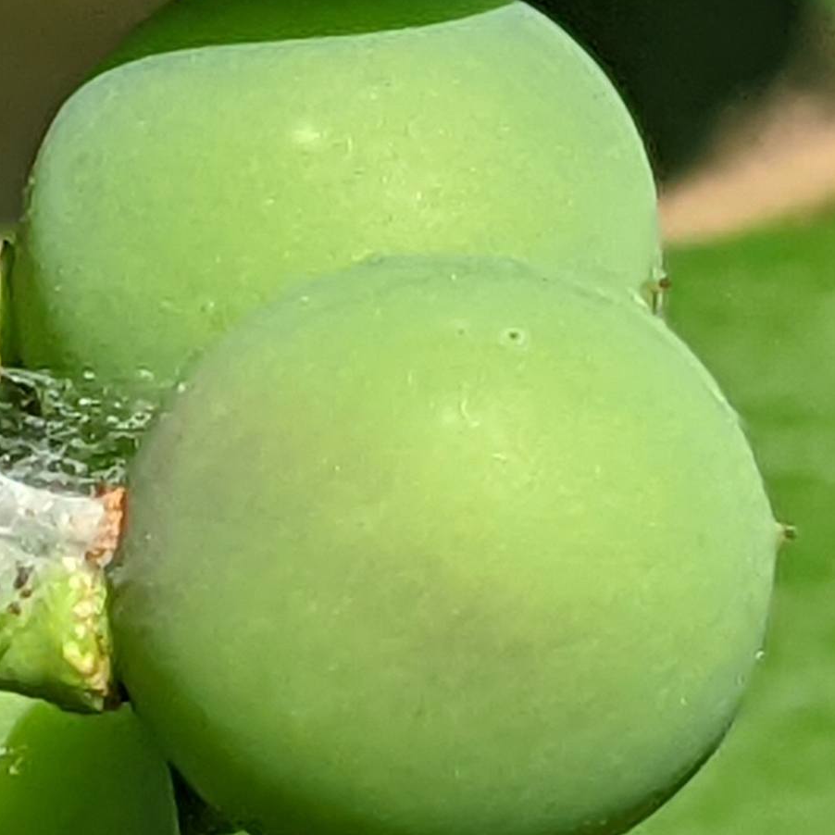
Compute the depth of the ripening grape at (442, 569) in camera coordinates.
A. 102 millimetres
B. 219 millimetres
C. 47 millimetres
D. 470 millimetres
A.
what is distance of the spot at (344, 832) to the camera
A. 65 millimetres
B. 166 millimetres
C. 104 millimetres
C.
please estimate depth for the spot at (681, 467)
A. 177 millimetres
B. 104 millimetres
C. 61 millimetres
B.
